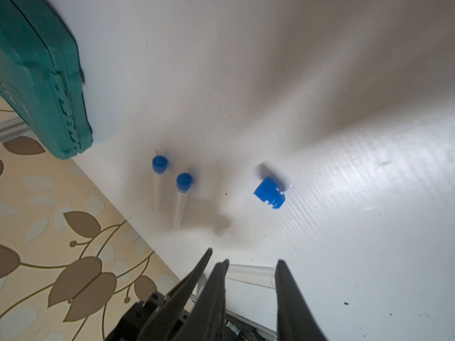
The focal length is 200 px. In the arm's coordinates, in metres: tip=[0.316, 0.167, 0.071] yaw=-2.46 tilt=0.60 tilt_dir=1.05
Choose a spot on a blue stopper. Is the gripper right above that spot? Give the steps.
Blue stopper: at (267, 192)
Going straight down, the gripper lands at: (297, 187)
Gap right in the image ≈ -0.017 m
Gap up in the image ≈ -0.002 m
Image right, in the arm's axes = (cos(yaw), sin(yaw)) = (cos(-2.46), sin(-2.46)) = (-0.777, -0.630)
Image up, in the arm's axes = (-sin(yaw), cos(yaw)) = (0.630, -0.777)
Move = gap right × image right + gap up × image up = -0.017 × (-0.777, -0.630) + (-0.002) × (0.630, -0.777) = (0.012, 0.012) m
Target = tip + move = (0.316, 0.167) + (0.012, 0.012) = (0.328, 0.179) m
Distance to move = √(0.012² + 0.012²) = 0.017 m
Lined up (within 0.02 m)? 0.017 < 0.02, so yes
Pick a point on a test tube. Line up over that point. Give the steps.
Test tube: at (160, 162)
Going straight down, the gripper lands at: (297, 187)
Gap right in the image ≈ -0.152 m
Gap up in the image ≈ -0.039 m (measured in the arm's xy plane; from this camera angle, the point appears above the landing spot)
Image right, in the arm's axes = (cos(yaw), sin(yaw)) = (cos(-2.46), sin(-2.46)) = (-0.777, -0.630)
Image up, in the arm's axes = (-sin(yaw), cos(yaw)) = (0.630, -0.777)
Move = gap right × image right + gap up × image up = -0.152 × (-0.777, -0.630) + (-0.039) × (0.630, -0.777) = (0.094, 0.126) m
Target = tip + move = (0.316, 0.167) + (0.094, 0.126) = (0.410, 0.293) m
Distance to move = √(0.094² + 0.126²) = 0.157 m
Already lined up (within 0.02 m)? 0.157 ≥ 0.02, so no
